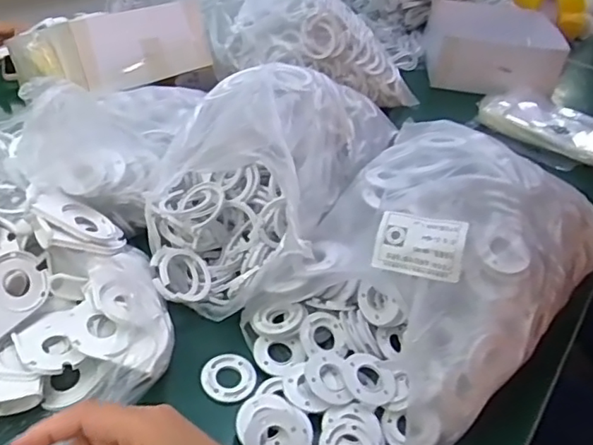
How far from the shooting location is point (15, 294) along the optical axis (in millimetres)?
464

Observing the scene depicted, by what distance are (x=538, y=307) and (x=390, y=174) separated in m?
0.170

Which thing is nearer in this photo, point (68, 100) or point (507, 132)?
point (68, 100)

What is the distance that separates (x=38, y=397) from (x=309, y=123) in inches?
12.78

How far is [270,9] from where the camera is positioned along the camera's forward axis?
0.753 meters

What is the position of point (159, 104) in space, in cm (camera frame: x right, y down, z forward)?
(-16.6, -14.3, 66.4)

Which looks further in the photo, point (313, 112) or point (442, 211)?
point (313, 112)

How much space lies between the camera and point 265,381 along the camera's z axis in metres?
0.474

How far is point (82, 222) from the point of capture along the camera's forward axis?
0.516 m

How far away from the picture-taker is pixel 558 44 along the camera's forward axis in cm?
93.6

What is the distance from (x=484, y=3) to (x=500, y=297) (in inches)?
32.98

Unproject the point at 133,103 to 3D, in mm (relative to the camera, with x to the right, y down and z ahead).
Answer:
(-197, -144, 659)

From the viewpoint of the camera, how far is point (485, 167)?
20.01 inches

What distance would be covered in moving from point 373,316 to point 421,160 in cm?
15.8

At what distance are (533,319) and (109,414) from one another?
32.9 centimetres

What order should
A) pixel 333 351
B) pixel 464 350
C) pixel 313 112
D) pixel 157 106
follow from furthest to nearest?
1. pixel 157 106
2. pixel 313 112
3. pixel 333 351
4. pixel 464 350

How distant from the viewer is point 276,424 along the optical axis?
423 millimetres

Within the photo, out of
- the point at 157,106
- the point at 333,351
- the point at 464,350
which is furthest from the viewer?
the point at 157,106

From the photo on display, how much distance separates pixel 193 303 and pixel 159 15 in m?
0.456

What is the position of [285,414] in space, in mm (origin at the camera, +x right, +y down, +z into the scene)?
(-9, 142, 431)

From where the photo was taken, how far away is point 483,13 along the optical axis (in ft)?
3.566

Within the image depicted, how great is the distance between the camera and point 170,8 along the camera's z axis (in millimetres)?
752

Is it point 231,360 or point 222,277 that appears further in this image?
point 222,277
